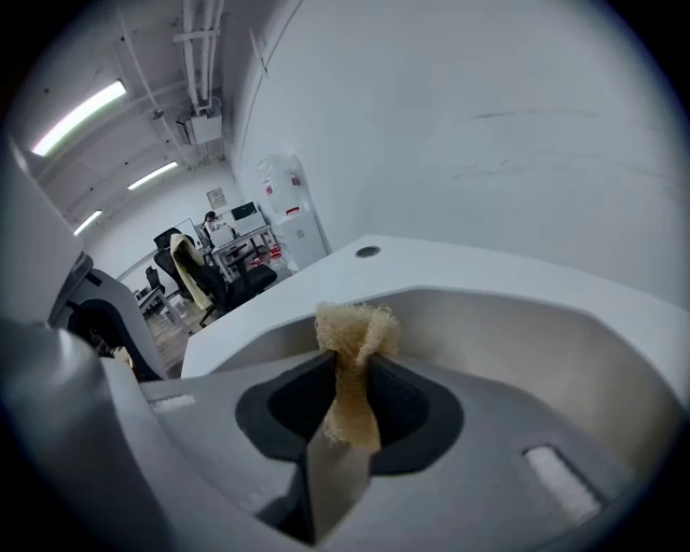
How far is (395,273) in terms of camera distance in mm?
321

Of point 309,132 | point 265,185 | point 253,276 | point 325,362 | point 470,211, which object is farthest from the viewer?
point 253,276

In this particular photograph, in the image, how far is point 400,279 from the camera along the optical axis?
29.9cm

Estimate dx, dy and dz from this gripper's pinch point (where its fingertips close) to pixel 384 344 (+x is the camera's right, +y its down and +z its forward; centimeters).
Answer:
(3.5, 0.1, 0.6)

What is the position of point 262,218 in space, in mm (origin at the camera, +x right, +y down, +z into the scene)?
(-1251, -788, 2229)

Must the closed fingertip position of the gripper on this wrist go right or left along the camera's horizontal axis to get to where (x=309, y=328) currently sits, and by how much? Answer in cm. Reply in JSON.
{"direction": "left", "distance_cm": 2.3}

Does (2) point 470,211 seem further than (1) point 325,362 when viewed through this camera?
Yes

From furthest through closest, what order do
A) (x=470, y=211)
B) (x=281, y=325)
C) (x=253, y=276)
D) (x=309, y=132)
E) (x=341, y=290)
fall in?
(x=253, y=276)
(x=309, y=132)
(x=470, y=211)
(x=341, y=290)
(x=281, y=325)

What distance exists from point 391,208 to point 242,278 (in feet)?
3.754

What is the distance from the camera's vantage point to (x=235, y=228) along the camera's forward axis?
80.45 inches

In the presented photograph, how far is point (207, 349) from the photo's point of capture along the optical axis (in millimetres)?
252

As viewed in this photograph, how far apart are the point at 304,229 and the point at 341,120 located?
0.739m

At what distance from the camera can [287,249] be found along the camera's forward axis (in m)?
1.196

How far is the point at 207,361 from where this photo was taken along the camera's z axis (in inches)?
8.85

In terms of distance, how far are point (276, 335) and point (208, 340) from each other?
0.985 ft

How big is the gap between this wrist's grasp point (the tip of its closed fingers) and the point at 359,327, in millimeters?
22

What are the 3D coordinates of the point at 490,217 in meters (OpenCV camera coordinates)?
(0.435, -0.163, 0.390)

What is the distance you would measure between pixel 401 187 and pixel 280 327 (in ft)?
2.124

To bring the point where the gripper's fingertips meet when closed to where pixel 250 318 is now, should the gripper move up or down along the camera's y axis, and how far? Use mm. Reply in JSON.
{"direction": "down", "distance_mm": 49}

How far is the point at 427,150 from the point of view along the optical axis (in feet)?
1.428

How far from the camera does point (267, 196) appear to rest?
108.6cm

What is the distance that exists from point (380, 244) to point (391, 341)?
0.376 meters

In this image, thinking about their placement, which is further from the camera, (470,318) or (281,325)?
(281,325)

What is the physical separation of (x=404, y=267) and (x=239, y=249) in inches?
61.95

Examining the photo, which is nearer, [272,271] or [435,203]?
[435,203]

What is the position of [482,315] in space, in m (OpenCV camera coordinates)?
(0.093, 0.030, 0.091)

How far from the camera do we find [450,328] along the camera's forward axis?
0.350 ft
